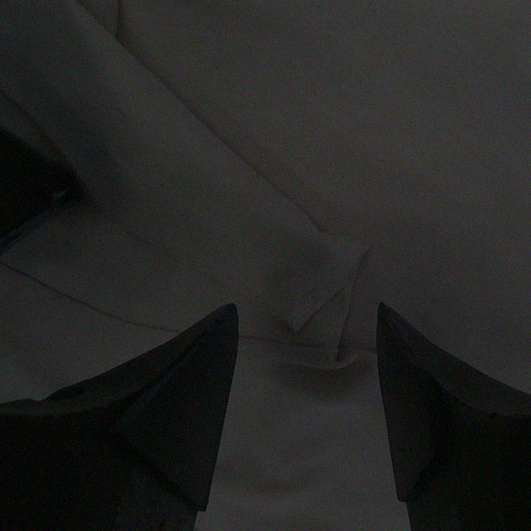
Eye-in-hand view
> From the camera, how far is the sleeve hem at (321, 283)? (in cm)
around 19.0 centimeters
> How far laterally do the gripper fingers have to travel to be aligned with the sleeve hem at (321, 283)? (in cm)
right by 0.5 centimeters
